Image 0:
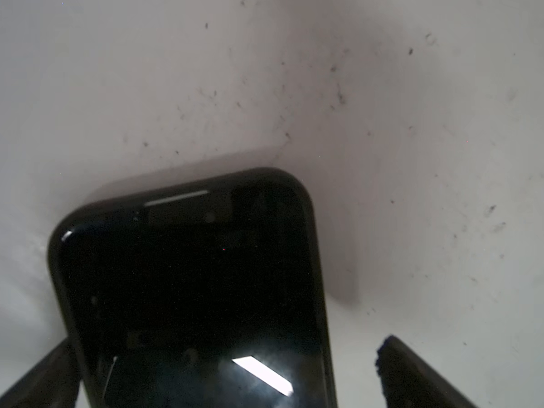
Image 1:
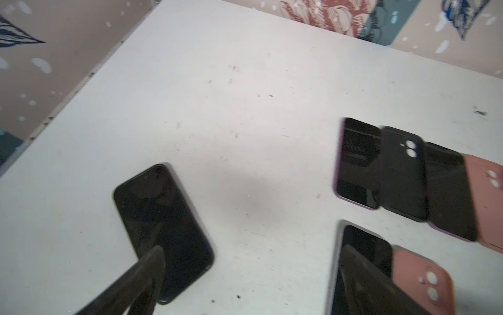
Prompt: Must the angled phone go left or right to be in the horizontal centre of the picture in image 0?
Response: Right

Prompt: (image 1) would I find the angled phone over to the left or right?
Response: Right

